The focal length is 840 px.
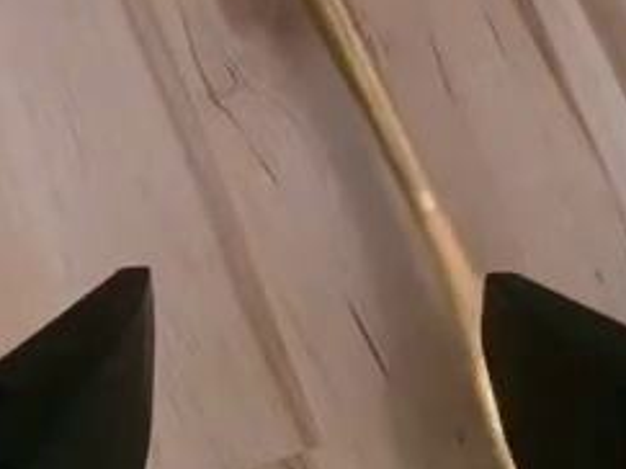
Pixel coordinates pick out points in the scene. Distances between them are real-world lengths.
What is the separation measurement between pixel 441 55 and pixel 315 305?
0.203 ft

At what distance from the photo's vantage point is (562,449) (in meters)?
0.089

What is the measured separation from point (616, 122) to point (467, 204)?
37 millimetres

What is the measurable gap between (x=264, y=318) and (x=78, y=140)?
0.058 metres

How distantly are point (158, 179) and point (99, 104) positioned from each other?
0.074 ft

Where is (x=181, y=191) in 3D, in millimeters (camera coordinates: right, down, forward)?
(-29, -10, 185)

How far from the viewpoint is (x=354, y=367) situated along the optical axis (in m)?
0.181

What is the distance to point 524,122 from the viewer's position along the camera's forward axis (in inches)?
7.22

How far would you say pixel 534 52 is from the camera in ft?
0.606

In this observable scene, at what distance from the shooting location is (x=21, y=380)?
73 mm

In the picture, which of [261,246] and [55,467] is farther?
[261,246]

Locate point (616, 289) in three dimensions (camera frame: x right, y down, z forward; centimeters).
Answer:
(6.3, 1.1, 18.0)

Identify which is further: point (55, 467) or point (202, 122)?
point (202, 122)

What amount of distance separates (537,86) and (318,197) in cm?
5.4

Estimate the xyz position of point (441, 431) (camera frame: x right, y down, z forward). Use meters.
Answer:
(0.026, 0.040, 0.179)

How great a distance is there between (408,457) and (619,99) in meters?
0.089

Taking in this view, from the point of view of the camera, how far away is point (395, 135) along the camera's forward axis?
0.184 m

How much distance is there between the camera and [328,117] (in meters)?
0.185

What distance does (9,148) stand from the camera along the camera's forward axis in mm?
188

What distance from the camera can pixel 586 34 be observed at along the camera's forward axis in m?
0.185

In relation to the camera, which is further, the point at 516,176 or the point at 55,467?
the point at 516,176
